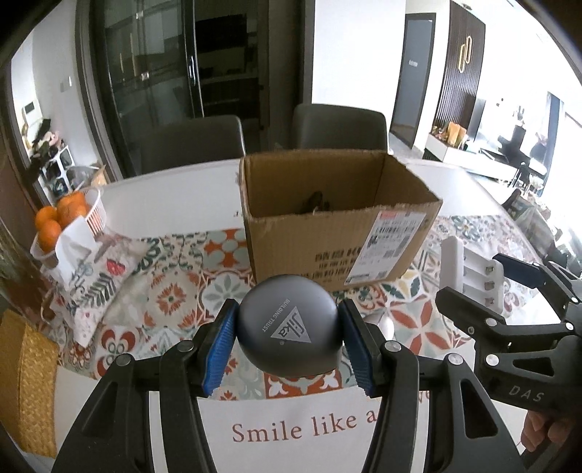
I'd like to know the width of the round dark grey case.
5.1 cm

Estimate, in the real 3D scene, the distance from the printed fabric bag at x=98, y=277 to the round dark grey case at x=289, y=328.
35.6 cm

I'd like the distance from the camera to the printed fabric bag.
26.8 cm

Identify whichever of the round dark grey case and the open cardboard box lies farther from the camera.
The open cardboard box

